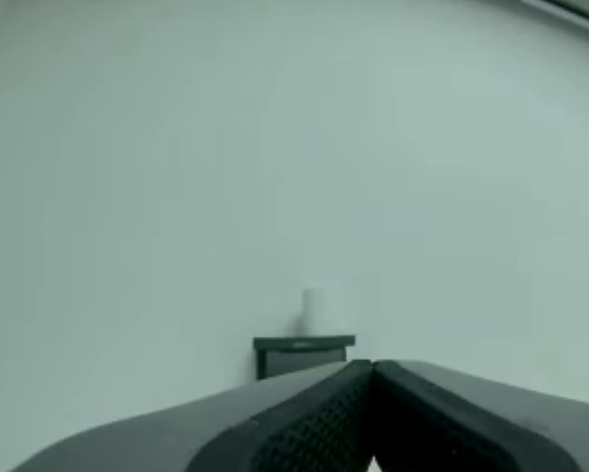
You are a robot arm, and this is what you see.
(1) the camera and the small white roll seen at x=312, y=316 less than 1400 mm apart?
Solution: yes
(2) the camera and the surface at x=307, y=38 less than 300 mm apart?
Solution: no
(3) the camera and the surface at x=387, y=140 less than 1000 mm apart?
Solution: yes
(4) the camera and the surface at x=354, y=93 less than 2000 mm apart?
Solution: yes
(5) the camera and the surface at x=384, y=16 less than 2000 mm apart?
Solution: yes
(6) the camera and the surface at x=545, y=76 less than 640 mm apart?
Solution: no
